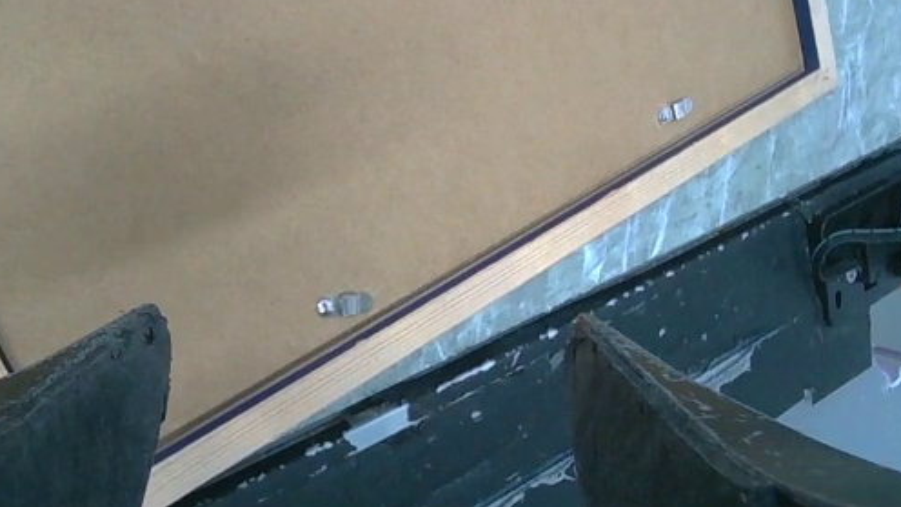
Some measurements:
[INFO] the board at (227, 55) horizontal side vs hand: left
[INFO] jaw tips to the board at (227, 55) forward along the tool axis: 5in
